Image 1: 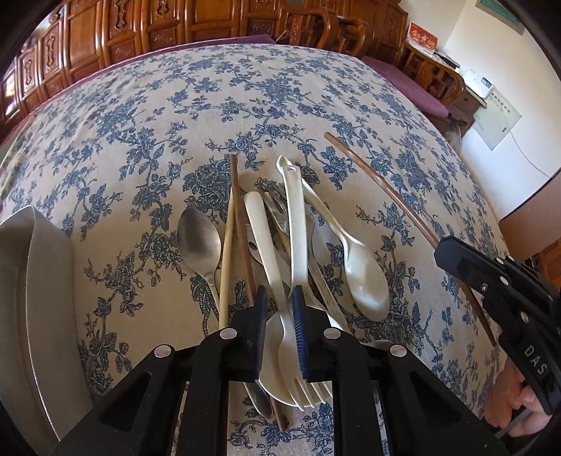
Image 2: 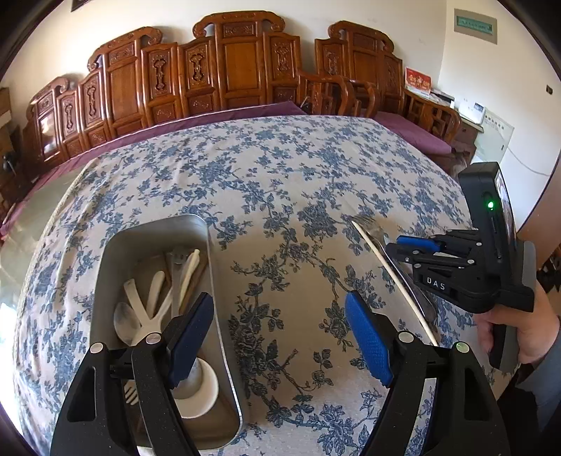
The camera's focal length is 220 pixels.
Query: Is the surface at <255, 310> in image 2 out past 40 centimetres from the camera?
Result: No.
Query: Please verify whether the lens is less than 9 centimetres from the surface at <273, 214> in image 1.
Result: No.
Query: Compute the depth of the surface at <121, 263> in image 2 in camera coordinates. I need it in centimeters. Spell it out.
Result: Nineteen centimetres.
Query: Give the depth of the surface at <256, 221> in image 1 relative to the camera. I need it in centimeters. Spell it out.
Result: Fifteen centimetres.
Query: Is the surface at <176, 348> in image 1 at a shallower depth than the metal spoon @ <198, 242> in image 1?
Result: Yes.
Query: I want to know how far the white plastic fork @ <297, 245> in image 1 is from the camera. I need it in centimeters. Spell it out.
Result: Thirteen centimetres.
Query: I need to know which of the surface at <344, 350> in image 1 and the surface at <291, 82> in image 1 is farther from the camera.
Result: The surface at <291, 82> in image 1.
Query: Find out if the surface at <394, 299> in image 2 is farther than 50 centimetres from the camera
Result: No.
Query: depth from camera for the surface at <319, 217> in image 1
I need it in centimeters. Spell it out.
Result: Seventeen centimetres.
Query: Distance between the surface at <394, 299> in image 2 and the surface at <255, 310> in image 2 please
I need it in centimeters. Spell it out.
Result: Fifteen centimetres.
